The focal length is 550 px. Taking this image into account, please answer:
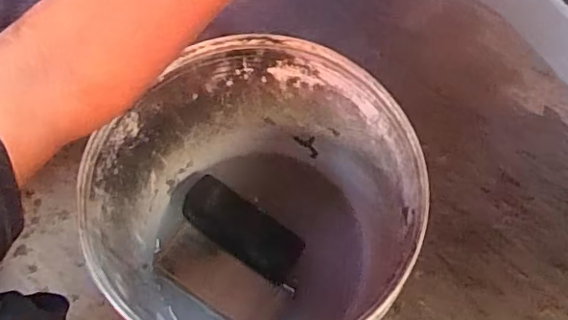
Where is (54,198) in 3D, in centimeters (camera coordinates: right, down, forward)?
(-32.3, 5.4, 77.2)

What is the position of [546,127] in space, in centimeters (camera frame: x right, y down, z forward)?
(40.3, -5.0, 83.5)

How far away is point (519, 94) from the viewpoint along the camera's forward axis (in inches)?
33.65

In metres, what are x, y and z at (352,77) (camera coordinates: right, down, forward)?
(0.065, -0.078, 0.515)

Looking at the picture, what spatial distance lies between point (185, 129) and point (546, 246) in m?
0.52

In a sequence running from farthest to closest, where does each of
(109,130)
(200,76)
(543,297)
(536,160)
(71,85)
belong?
(536,160) → (543,297) → (200,76) → (109,130) → (71,85)

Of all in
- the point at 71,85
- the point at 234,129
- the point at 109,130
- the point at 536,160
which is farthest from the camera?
the point at 536,160

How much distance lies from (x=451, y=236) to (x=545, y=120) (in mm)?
252

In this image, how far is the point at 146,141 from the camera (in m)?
0.55

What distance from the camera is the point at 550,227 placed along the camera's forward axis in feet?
2.51

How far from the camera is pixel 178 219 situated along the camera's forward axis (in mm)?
662

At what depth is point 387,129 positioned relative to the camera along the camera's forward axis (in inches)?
20.40

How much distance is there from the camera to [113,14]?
1.063ft

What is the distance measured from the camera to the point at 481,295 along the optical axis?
2.382 feet

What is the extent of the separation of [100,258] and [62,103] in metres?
0.18

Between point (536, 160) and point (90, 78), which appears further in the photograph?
point (536, 160)

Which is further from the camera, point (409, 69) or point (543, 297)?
point (409, 69)

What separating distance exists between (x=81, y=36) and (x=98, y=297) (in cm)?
47.5

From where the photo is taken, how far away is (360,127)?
0.56 m

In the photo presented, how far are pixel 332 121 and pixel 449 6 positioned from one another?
1.494ft

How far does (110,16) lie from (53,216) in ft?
1.69

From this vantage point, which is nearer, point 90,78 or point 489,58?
point 90,78

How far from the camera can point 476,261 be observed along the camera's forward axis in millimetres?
743
